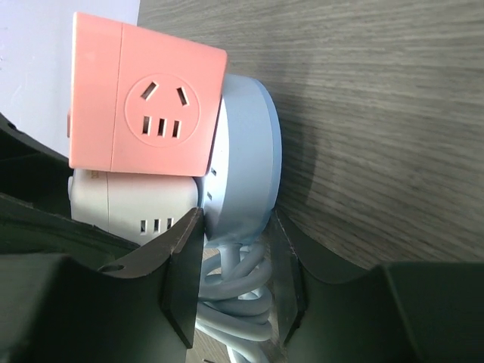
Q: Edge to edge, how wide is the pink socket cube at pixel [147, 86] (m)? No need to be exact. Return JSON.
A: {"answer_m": 0.06}
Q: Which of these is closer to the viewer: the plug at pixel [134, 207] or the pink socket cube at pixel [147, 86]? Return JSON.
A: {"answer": "pink socket cube"}
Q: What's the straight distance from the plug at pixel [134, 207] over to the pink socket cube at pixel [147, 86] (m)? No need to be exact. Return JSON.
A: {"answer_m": 0.06}
